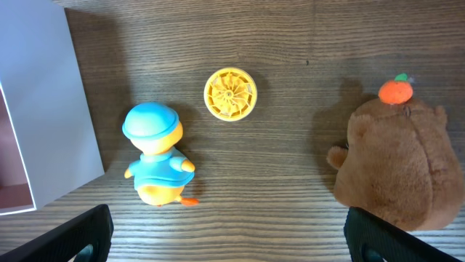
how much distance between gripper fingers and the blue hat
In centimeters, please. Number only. 14.7
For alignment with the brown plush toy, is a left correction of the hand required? No.
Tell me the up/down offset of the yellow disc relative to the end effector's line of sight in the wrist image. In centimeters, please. up: 0.8
